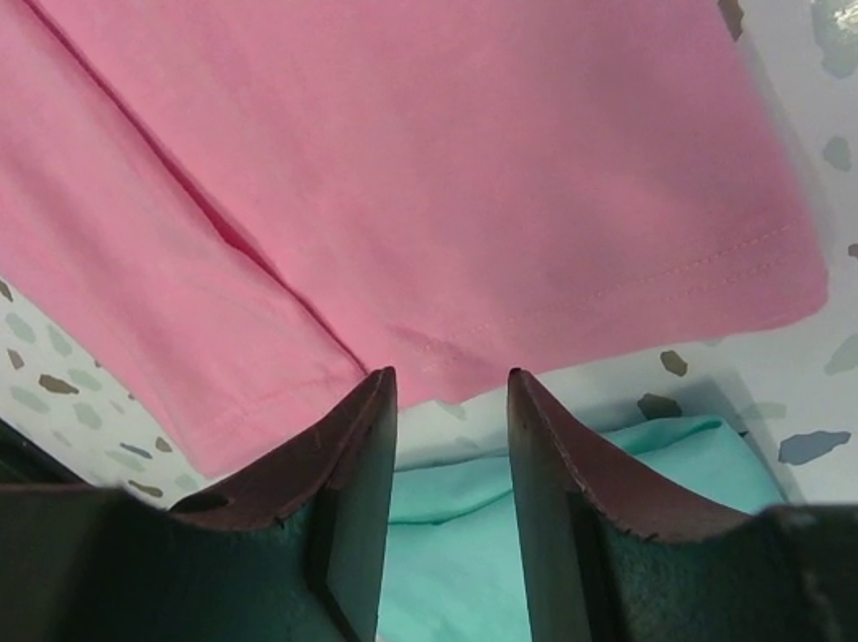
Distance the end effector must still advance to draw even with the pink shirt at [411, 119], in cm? 5.4 cm
